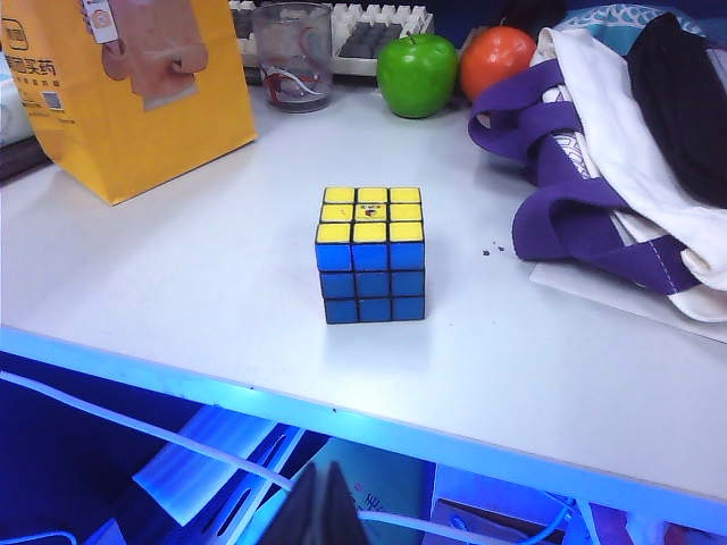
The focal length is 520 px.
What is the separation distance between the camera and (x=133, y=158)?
0.40 metres

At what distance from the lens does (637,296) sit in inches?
12.13

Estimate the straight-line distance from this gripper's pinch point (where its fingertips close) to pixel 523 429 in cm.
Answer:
17.0

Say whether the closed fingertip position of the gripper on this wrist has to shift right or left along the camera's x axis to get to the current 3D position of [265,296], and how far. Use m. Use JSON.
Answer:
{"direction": "left", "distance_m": 0.056}

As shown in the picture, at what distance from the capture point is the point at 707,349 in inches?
10.92

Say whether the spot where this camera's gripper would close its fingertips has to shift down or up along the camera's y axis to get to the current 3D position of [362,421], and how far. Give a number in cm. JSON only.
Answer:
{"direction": "down", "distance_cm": 3.6}

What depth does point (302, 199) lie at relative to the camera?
408mm

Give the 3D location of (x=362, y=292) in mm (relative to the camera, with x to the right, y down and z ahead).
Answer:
(-4, 12, 284)

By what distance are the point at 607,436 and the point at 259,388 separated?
0.549 ft

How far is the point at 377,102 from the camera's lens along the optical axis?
0.56 m

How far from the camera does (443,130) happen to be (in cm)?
50.4

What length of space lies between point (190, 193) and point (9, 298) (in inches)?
5.79

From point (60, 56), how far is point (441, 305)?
29.9 centimetres

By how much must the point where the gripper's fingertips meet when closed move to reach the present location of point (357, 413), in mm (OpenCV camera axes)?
(3, 32, 154)

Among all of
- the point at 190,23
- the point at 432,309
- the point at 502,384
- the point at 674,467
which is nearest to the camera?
the point at 674,467

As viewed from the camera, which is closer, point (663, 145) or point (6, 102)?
point (663, 145)

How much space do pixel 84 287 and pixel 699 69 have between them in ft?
1.58

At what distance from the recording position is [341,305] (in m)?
0.29

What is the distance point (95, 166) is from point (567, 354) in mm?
352

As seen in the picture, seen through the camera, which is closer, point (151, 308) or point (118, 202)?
point (151, 308)

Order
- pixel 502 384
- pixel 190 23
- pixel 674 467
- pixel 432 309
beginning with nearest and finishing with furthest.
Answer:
pixel 674 467, pixel 502 384, pixel 432 309, pixel 190 23

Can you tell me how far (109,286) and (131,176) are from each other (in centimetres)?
11.9

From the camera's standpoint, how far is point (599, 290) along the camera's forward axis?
0.31 m

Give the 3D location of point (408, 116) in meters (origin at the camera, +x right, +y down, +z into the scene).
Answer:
(0.039, -0.157, 0.524)

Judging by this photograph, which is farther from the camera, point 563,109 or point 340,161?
point 340,161

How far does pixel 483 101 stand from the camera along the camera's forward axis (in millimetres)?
409

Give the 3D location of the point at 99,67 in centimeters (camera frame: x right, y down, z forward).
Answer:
(-18.9, -14.2, 36.2)
